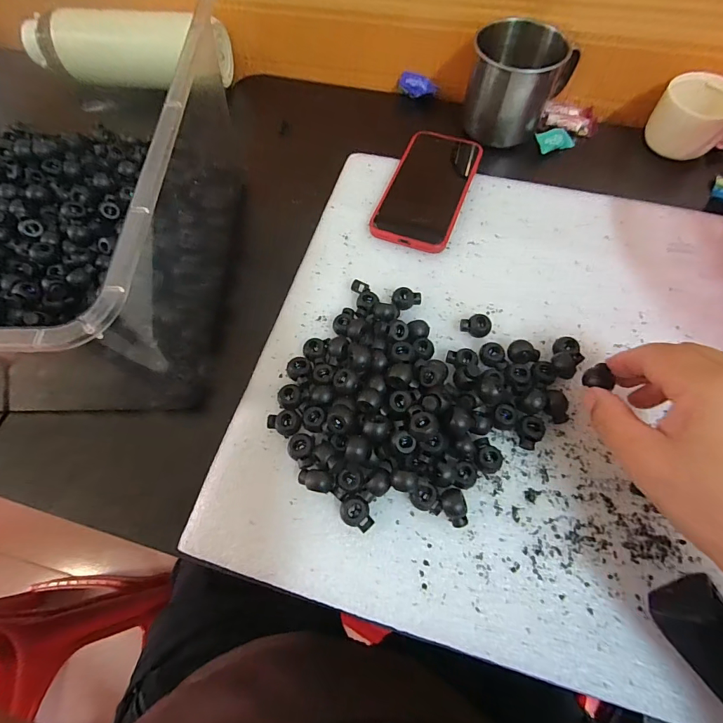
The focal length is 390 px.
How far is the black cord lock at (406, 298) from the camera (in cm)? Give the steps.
Edges: (391, 298), (421, 298)
True size: about 2.4 cm
Size in pixels = 421 - 391 = 30 px
Distance = focal length * true size / size in pixels = 390 * 2.4 / 30 = 31.2 cm
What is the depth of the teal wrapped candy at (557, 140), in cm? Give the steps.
Edges: (537, 147), (573, 138)
True size: about 3.7 cm
Size in pixels = sqrt((573 - 537)^2 + (147 - 138)^2) = 37 px
Distance = focal length * true size / size in pixels = 390 * 3.7 / 37 = 39.0 cm
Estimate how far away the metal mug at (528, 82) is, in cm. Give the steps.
Edges: (515, 17), (515, 147)
True size: about 12.6 cm
Size in pixels = 147 - 17 = 130 px
Distance = focal length * true size / size in pixels = 390 * 12.6 / 130 = 37.8 cm
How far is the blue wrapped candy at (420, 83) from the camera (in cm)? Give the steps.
Edges: (398, 80), (437, 92)
True size: about 4.5 cm
Size in pixels = sqrt((437 - 398)^2 + (92 - 80)^2) = 41 px
Distance = focal length * true size / size in pixels = 390 * 4.5 / 41 = 42.8 cm
